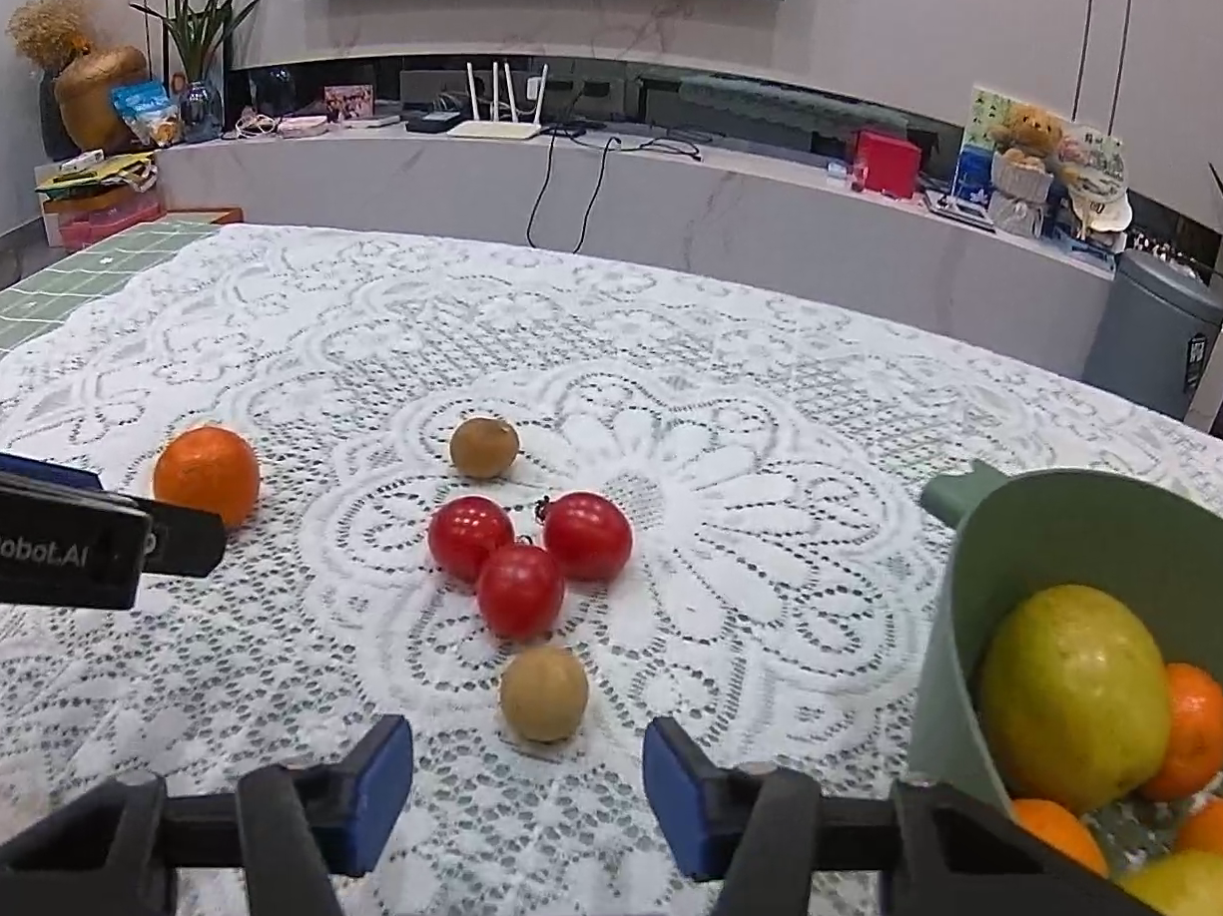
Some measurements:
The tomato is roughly 2.8cm across.
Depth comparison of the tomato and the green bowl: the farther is the tomato.
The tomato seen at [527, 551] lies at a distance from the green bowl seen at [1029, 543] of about 16.1cm.
